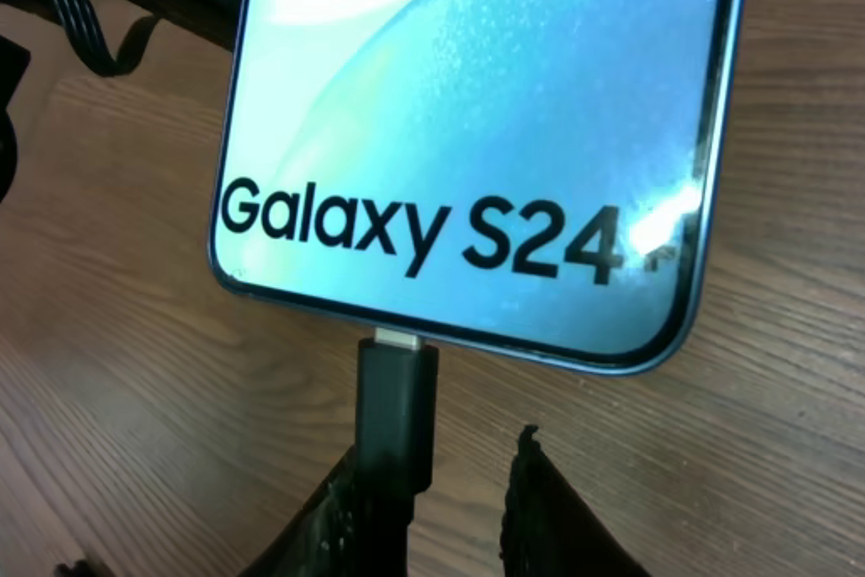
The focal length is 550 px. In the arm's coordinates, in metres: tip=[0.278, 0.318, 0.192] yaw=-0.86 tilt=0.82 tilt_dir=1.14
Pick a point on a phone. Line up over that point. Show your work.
Phone: at (473, 140)
Where the gripper would land: (458, 472)
Offset right in the picture ≈ 0.017 m
Offset up in the picture ≈ 0.042 m
Picture right, in the arm's axes = (cos(yaw), sin(yaw)) = (cos(-0.86), sin(-0.86)) = (0.652, -0.758)
Picture up, in the arm's axes = (-sin(yaw), cos(yaw)) = (0.758, 0.652)
Move = offset right × picture right + offset up × picture up = 0.017 × (0.652, -0.758) + 0.042 × (0.758, 0.652) = (0.043, 0.014) m
Target = tip + move = (0.278, 0.318) + (0.043, 0.014) = (0.321, 0.332) m
Distance to move = √(0.043² + 0.014²) = 0.045 m
Lined up before the move (within 0.02 m)? 0.045 ≥ 0.02, so no
